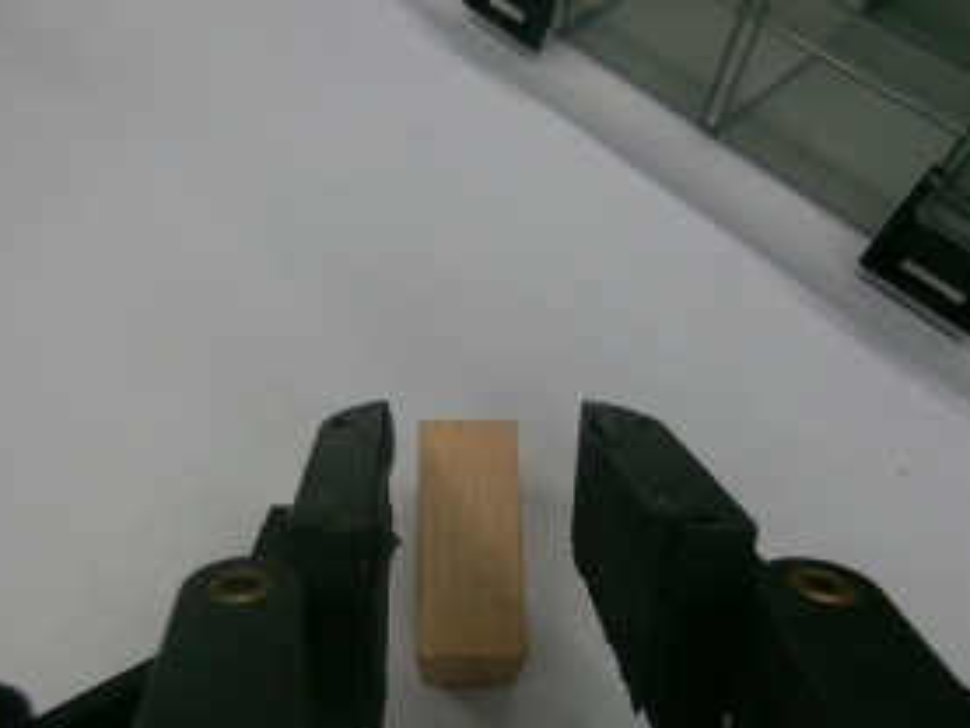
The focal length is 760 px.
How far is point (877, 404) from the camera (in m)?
0.145
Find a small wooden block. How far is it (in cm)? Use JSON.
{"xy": [467, 547], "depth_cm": 10.7}
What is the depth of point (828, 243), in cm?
16.4
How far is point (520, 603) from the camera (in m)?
0.103
